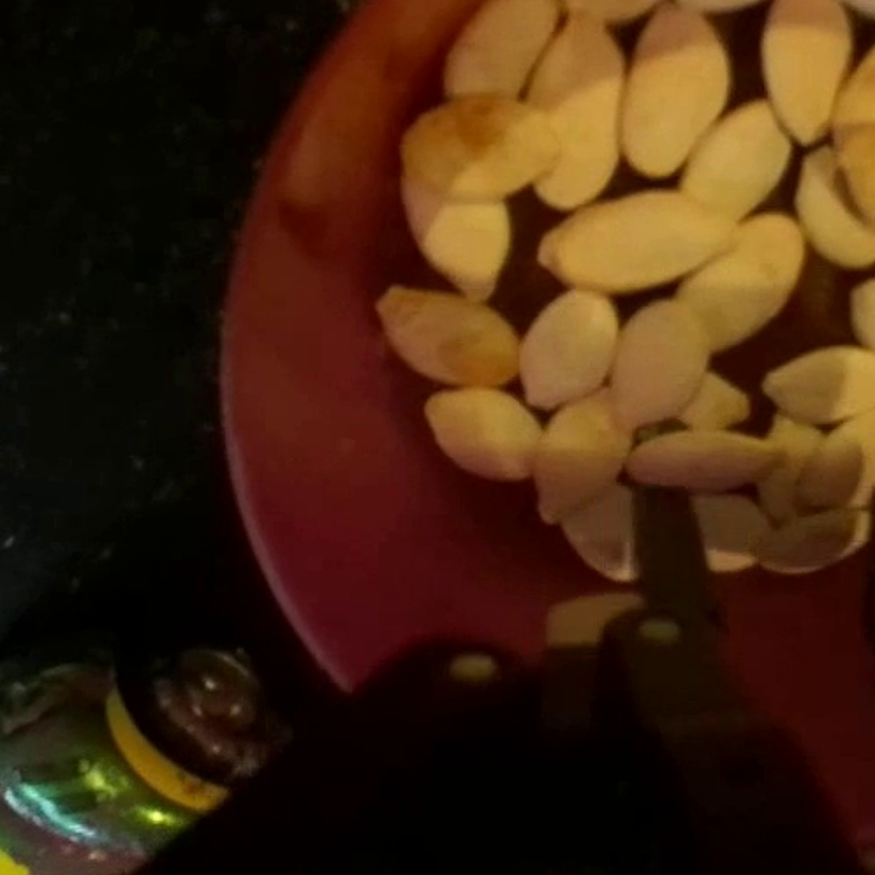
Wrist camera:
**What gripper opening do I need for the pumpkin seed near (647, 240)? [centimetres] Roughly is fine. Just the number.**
1

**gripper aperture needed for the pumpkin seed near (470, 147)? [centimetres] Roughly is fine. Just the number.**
1

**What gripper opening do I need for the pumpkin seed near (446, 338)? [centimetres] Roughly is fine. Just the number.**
1

